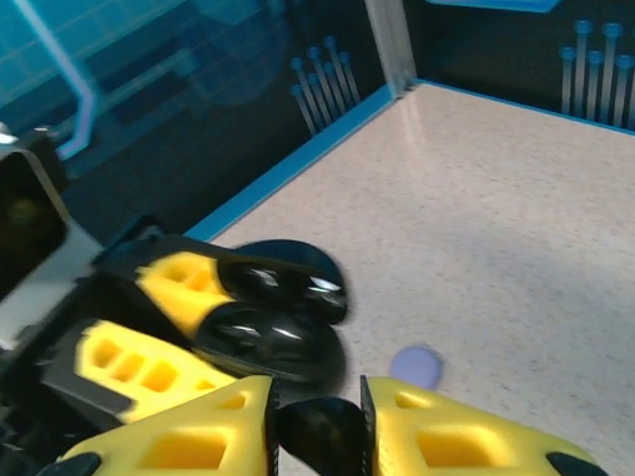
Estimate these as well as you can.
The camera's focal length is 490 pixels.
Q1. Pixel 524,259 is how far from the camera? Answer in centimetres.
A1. 54.6

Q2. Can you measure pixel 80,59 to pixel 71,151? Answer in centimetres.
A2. 12.2

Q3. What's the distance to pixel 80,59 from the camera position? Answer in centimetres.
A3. 60.8

